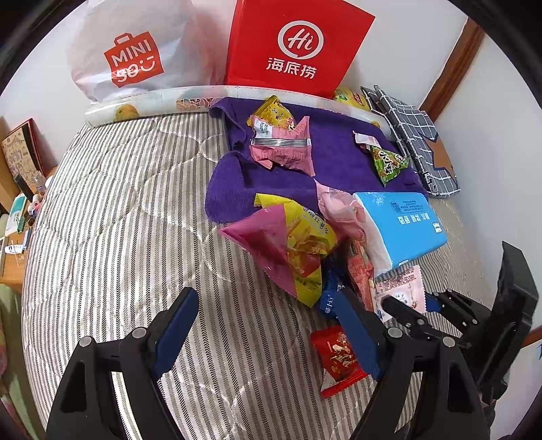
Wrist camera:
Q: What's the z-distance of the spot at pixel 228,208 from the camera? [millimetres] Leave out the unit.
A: 198
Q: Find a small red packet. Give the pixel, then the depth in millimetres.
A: 338,355, 143 mm
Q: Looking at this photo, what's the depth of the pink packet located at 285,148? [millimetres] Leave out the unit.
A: 224
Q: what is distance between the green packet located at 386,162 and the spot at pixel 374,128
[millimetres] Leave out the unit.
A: 140
